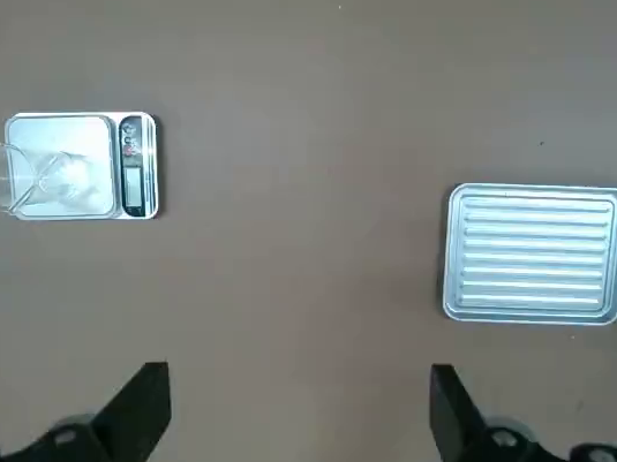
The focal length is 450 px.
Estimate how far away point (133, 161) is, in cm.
62.3
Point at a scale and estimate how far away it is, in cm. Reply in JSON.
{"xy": [113, 142], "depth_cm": 61.8}
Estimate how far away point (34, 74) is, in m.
0.624
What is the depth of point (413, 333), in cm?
65.8
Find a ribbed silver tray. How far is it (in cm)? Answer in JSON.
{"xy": [536, 254], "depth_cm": 63.9}
